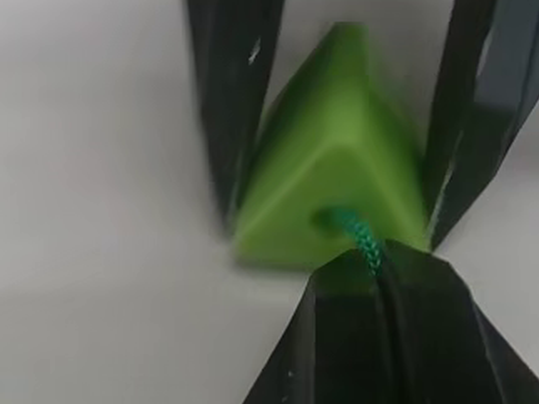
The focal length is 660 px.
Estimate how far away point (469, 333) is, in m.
0.070
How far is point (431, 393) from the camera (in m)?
0.062
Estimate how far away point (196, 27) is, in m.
0.101
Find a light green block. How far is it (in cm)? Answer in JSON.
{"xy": [339, 149], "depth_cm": 10.1}
